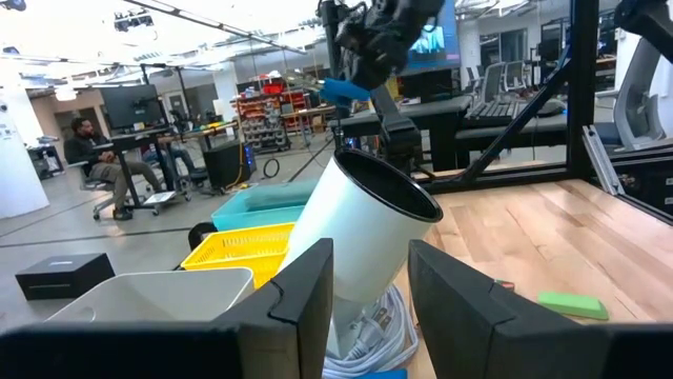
Q: Looking at this photo, what's the depth of the surface at (257, 246)?
A: 256cm
B: 161cm
C: 63cm
D: 101cm
A: C
Q: From the camera, how far is the surface at (358, 354)?
A: 34cm
B: 54cm
A: A
Q: distance camera the surface at (86, 266)
A: 90cm
B: 250cm
C: 150cm
A: B
Q: Distance from the surface at (257, 246) to the surface at (86, 266)?
A: 1028cm
B: 258cm
C: 515cm
A: B
Q: Find the depth of the surface at (315, 256).
A: 2cm
B: 20cm
C: 9cm
D: 4cm
A: C
